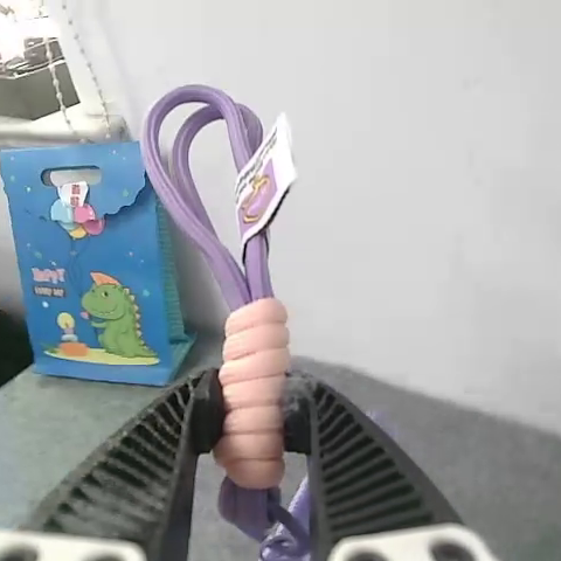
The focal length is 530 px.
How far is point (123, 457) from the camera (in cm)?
9.6
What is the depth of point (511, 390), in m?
0.477
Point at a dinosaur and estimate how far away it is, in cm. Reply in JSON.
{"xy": [116, 319], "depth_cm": 58.4}
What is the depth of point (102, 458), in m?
0.094
